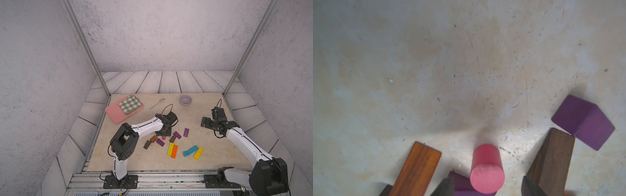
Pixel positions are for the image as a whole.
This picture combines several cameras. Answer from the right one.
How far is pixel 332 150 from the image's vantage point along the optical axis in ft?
0.485

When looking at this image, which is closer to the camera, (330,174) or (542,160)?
(542,160)

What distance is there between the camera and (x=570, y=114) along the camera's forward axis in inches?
4.15

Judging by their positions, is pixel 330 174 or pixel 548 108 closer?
pixel 548 108

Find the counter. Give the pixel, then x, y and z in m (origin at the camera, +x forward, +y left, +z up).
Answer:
(474, 64), at (0.119, -0.006, 0.027)

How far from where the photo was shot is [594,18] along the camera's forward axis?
10.3 centimetres

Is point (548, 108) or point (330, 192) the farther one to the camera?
point (330, 192)

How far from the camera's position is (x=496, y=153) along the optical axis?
0.118 m

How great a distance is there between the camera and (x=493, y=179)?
0.102 meters

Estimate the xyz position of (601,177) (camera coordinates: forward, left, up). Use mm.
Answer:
(124, -147, -82)

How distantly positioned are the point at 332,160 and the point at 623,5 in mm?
303

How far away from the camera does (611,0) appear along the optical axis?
100 mm

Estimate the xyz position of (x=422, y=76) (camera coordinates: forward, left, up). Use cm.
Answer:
(12.6, 4.2, 1.8)

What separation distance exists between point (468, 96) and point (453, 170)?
7.6cm

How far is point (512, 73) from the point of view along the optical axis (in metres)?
0.117

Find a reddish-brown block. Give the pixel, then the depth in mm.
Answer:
(414,178), 131 mm

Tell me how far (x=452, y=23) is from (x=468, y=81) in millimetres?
47

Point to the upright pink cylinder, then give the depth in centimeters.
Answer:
[487,169], 10.1 centimeters

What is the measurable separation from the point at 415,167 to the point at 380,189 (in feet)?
0.192

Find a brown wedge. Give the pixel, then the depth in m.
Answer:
(551, 162), 0.115 m

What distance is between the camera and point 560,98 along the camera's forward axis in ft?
0.379
